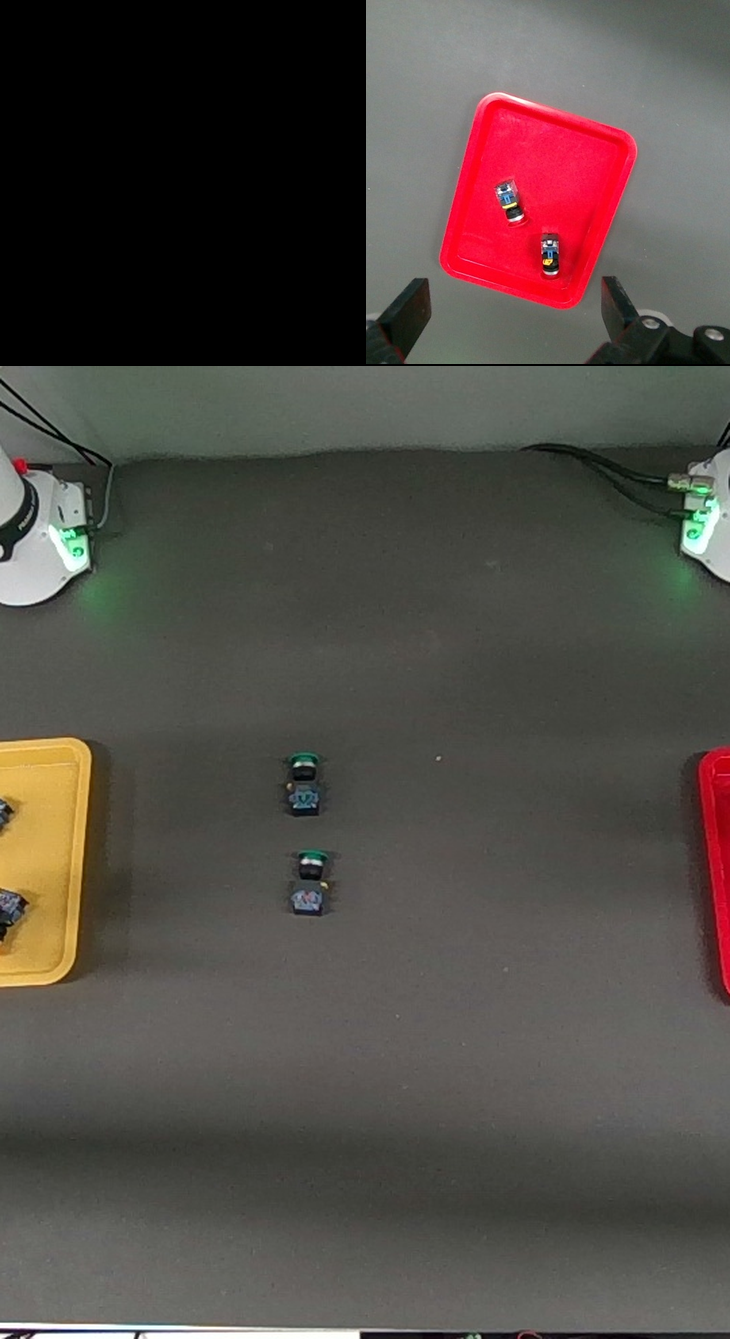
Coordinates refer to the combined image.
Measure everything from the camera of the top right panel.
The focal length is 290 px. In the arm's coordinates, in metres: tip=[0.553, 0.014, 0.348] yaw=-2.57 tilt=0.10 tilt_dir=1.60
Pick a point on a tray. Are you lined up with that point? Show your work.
Tray: at (555, 159)
Spot straight below the gripper: (540, 185)
Error right in the image ~ 0.028 m
Error up in the image ~ 0.044 m
Image right, in the arm's axes = (cos(yaw), sin(yaw)) = (cos(-2.57), sin(-2.57)) = (-0.841, -0.541)
Image up, in the arm's axes = (-sin(yaw), cos(yaw)) = (0.541, -0.841)
Move = error right * image right + error up * image up = 0.028 * (-0.841, -0.541) + 0.044 * (0.541, -0.841) = (0.000, -0.052) m
Goal = tip + move = (0.553, 0.014) + (0.000, -0.052) = (0.553, -0.038) m
Length of the move = sqrt(0.000**2 + (-0.052)**2) = 0.052 m
Lined up (within 0.02 m)? 0.052 >= 0.02, so no
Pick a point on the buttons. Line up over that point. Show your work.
Buttons: at (509, 203)
Spot straight below the gripper: (540, 185)
Error right in the image ~ -0.049 m
Error up in the image ~ -0.023 m
Image right, in the arm's axes = (cos(yaw), sin(yaw)) = (cos(-2.57), sin(-2.57)) = (-0.841, -0.541)
Image up, in the arm's axes = (-sin(yaw), cos(yaw)) = (0.541, -0.841)
Move = error right * image right + error up * image up = -0.049 * (-0.841, -0.541) + (-0.023) * (0.541, -0.841) = (0.029, 0.046) m
Goal = tip + move = (0.553, 0.014) + (0.029, 0.046) = (0.582, 0.060) m
Length of the move = sqrt(0.029**2 + 0.046**2) = 0.054 m
Already lined up (within 0.02 m)? 0.054 >= 0.02, so no
